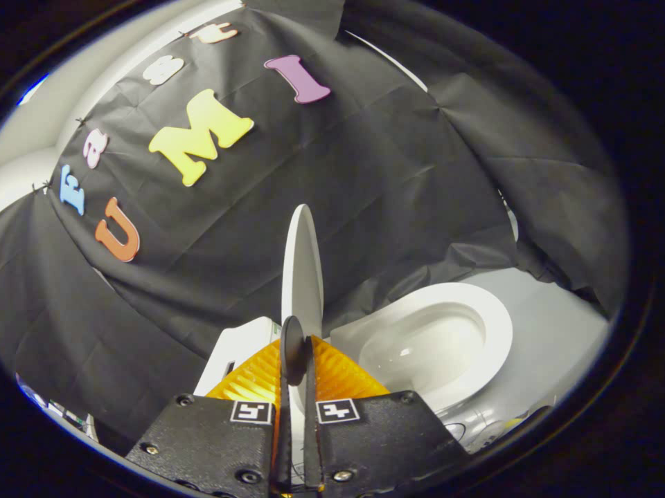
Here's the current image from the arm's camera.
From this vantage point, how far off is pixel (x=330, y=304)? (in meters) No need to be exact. 1.18 m
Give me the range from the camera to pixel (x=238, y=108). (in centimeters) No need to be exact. 66 cm
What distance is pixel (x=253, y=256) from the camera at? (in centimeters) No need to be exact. 98 cm
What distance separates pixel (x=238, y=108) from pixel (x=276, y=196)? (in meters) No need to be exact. 0.47 m
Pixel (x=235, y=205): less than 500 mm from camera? no
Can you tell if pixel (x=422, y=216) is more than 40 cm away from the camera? yes
